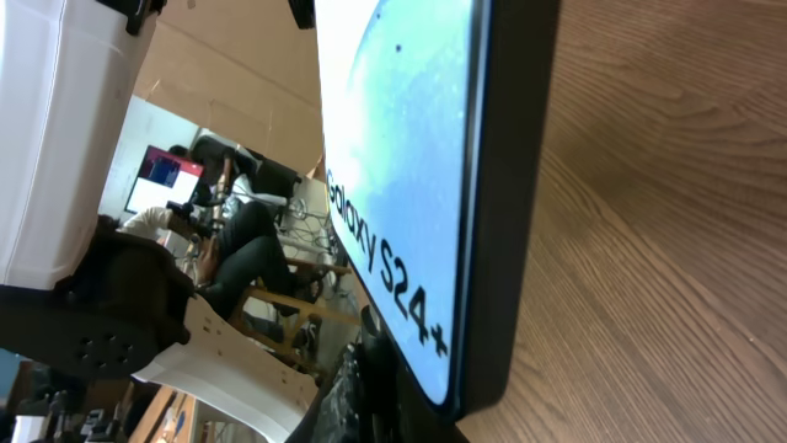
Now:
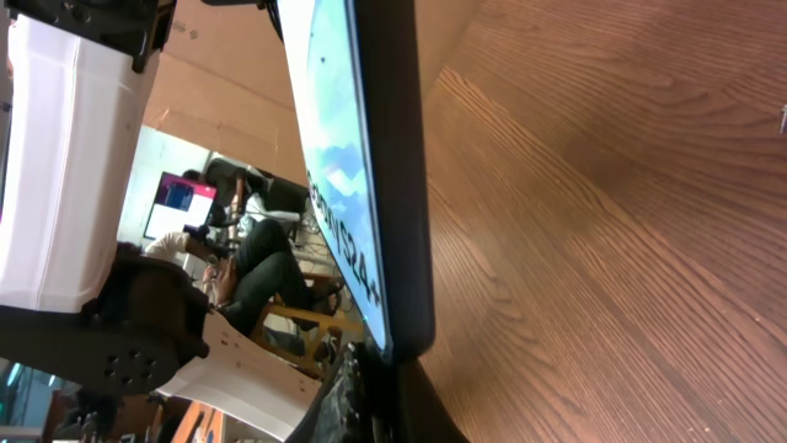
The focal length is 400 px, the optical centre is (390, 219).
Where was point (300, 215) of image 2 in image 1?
[287, 200]
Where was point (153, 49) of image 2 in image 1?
[150, 11]
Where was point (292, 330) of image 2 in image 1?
[271, 315]
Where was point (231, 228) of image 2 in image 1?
[216, 208]
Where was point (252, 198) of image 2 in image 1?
[239, 179]
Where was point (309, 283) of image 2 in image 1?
[292, 269]
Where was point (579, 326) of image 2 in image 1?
[569, 333]
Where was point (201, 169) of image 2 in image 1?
[188, 145]
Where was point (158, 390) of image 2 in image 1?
[133, 375]
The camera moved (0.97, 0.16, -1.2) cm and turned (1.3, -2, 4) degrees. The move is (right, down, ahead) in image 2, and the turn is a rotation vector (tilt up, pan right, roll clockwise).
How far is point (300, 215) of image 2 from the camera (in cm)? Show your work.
In image 1: (287, 200)
Lens distortion: small
With the camera's turn undone = (287, 200) rotated by (-1.3, 2, -4) degrees = (301, 216)
Shift in x = 301 - 300 = 1 px, too small to triangulate
Estimated depth ≈ 369.3 cm
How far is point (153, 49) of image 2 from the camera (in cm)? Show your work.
In image 1: (150, 11)
Lens distortion: small
With the camera's turn undone = (150, 11) rotated by (-1.3, 2, -4) degrees = (158, 43)
Shift in y = 43 - 49 = -6 px, too small to triangulate
Estimated depth ≈ 22.8 cm
